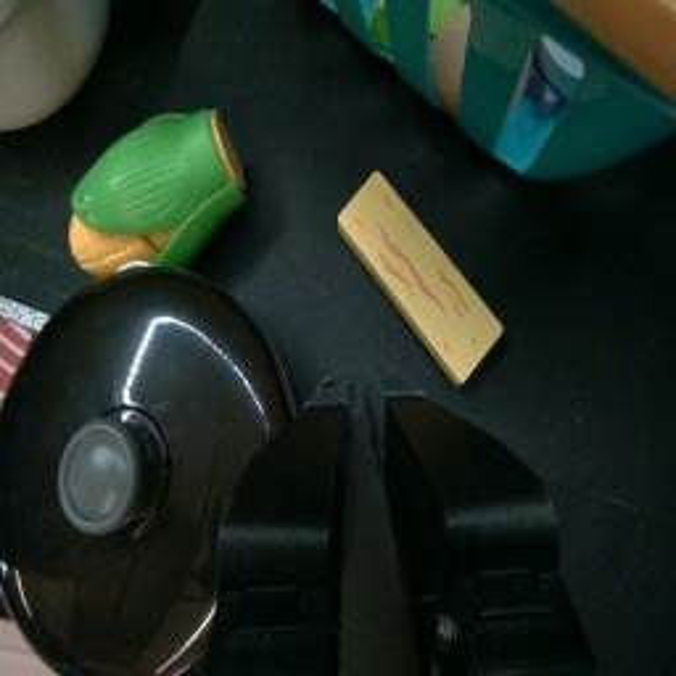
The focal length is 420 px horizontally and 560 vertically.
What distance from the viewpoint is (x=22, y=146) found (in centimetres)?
20.7

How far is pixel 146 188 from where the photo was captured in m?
0.156

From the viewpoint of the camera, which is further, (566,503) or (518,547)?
(566,503)

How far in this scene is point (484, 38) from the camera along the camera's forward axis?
0.383 ft

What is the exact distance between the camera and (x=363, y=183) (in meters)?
0.185

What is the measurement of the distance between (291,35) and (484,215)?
11.3 cm

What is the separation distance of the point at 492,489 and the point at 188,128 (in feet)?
0.480

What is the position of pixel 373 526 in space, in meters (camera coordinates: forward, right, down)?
(0.162, 0.013, 0.056)

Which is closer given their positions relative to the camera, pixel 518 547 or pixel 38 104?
pixel 518 547

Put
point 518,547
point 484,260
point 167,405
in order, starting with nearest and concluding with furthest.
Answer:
point 518,547 → point 167,405 → point 484,260

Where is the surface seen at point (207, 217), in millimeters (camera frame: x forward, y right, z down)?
(164, -53, -35)

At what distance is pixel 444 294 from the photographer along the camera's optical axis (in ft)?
0.548

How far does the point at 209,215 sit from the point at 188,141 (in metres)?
0.022

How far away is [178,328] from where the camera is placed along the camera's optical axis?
128mm

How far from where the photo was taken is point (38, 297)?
192 mm

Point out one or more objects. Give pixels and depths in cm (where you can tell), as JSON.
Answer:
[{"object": "tan card", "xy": [418, 273], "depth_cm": 16.9}, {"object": "black pan lid", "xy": [120, 423]}]

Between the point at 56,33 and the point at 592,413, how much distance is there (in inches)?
10.00

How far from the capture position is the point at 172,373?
0.413 ft
